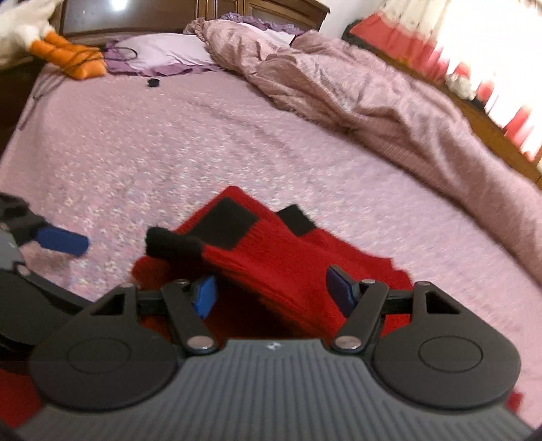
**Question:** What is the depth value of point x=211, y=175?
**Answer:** 31.9 centimetres

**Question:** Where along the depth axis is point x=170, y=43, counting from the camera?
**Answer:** 67.7 centimetres

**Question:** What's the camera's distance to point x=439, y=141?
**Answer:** 48.0 centimetres

